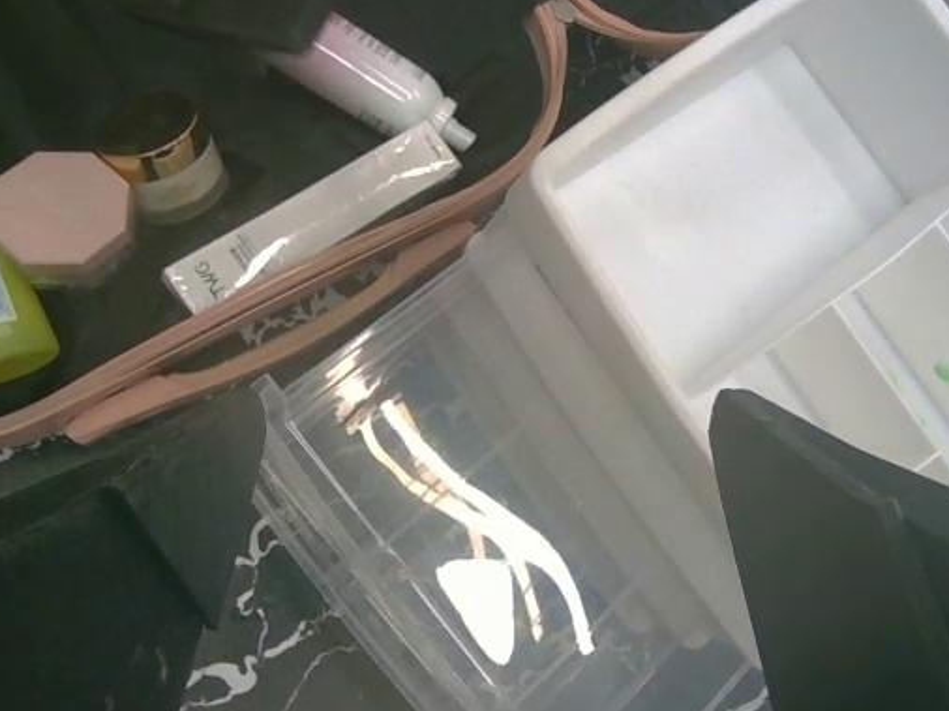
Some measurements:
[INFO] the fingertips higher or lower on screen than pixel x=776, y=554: higher
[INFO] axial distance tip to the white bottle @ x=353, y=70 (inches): 12
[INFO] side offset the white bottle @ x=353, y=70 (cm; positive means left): 7
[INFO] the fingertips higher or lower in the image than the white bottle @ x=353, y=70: lower
